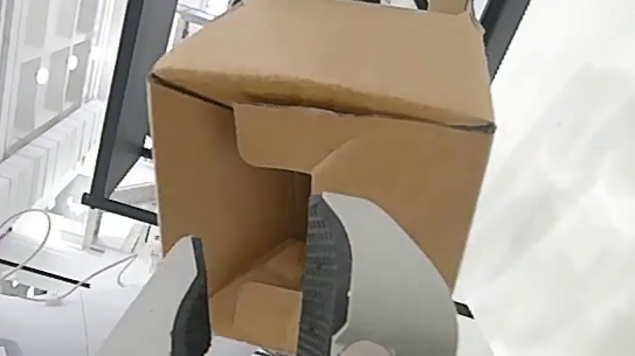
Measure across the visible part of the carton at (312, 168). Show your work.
Physical size ≈ 8.4 cm
Opposite edges: (157, 183), (487, 153)
Size in pixels = √((487 - 157)² + (183 - 153)²) = 331 px
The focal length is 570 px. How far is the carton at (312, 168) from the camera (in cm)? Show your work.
Distance = focal length × physical size / size in pixels = 570 × 8.4 / 331 = 14.5 cm
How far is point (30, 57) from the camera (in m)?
5.166
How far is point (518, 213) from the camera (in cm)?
50.1
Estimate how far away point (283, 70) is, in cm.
14.0
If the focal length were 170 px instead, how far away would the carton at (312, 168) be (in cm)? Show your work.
Distance = focal length × physical size / size in pixels = 170 × 8.4 / 331 = 4.3 cm
